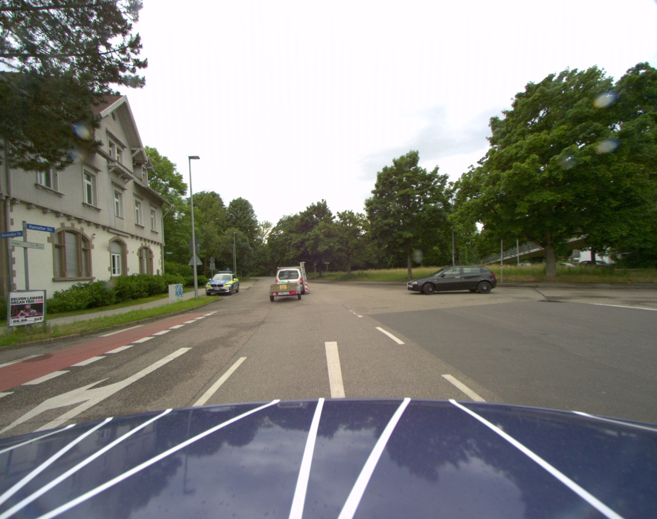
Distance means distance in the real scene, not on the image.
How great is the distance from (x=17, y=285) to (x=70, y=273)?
325 cm

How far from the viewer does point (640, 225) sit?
1506cm

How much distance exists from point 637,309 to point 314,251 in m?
29.1

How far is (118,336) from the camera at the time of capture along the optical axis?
23.4 ft

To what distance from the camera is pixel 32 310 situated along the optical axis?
6.46 m

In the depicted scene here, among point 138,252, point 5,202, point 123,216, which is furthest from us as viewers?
point 138,252

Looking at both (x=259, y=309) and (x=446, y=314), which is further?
(x=259, y=309)

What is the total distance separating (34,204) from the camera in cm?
1087

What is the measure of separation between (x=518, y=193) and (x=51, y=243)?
27.4m

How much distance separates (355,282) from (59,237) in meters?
24.4

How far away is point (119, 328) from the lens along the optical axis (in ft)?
25.9

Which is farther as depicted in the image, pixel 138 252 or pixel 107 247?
pixel 138 252

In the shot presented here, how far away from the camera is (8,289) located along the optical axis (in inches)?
375

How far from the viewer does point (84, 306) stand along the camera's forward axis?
429 inches

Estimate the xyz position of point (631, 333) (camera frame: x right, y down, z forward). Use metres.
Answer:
(6.51, 1.59, 5.57)

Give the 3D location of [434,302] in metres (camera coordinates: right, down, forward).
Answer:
(4.58, 1.87, 11.12)

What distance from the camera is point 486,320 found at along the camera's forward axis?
7.26m

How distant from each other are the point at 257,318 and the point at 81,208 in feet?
42.6

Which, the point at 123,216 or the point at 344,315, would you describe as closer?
the point at 344,315

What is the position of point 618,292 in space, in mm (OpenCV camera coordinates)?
(14665, 1679, 13201)

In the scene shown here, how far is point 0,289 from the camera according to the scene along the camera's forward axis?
9.33m

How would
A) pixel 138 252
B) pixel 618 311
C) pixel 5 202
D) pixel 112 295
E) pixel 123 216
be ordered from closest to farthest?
pixel 618 311 < pixel 5 202 < pixel 112 295 < pixel 123 216 < pixel 138 252

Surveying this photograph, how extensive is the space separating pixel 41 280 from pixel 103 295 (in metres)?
2.36
